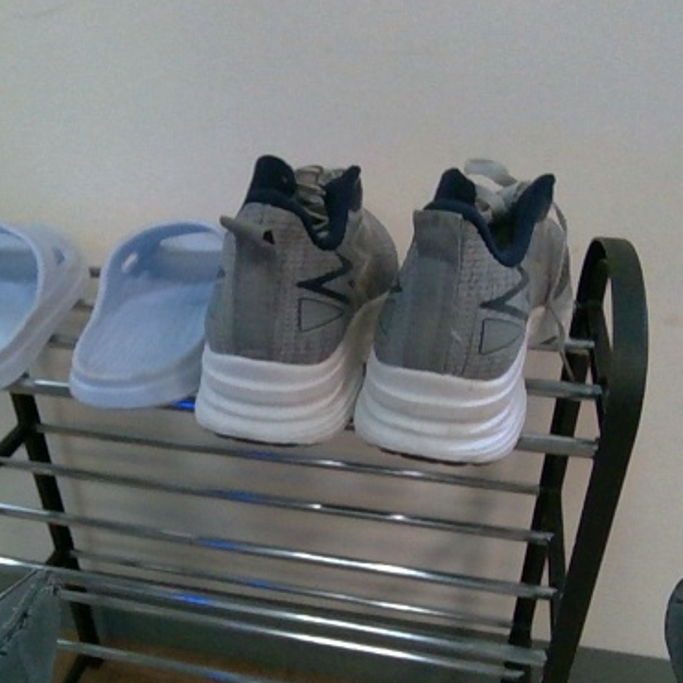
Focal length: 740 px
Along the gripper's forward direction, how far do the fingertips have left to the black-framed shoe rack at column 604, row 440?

0.22 meters along the approach axis.

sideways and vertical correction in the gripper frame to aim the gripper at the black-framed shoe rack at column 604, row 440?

The gripper should go 0.13 meters right and 0.11 meters down.

